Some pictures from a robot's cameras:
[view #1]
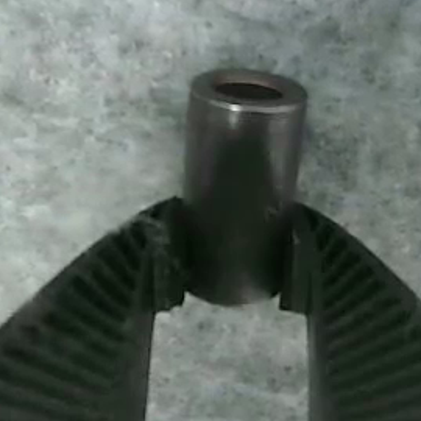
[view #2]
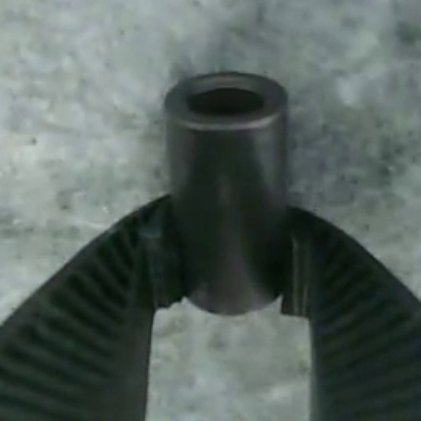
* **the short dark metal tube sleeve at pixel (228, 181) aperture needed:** 0.018 m.
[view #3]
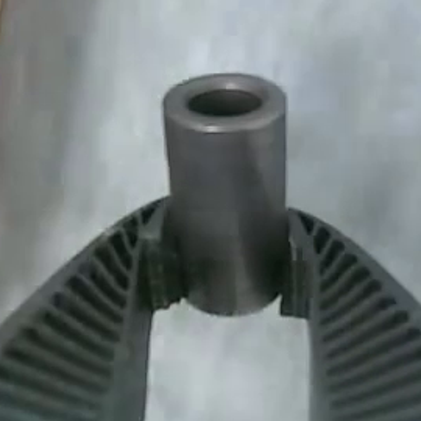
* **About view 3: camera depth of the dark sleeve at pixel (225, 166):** 0.102 m.
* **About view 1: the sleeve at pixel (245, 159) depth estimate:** 0.107 m.
